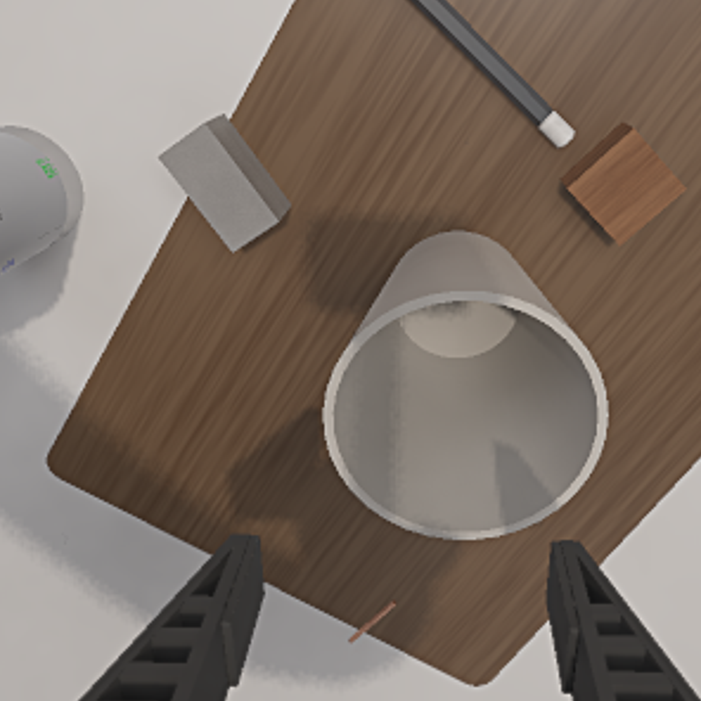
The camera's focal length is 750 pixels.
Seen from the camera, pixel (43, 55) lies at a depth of 0.30 m.
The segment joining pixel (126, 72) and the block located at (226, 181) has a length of 0.06 m.
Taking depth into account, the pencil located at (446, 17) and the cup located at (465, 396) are 0.15 m apart.
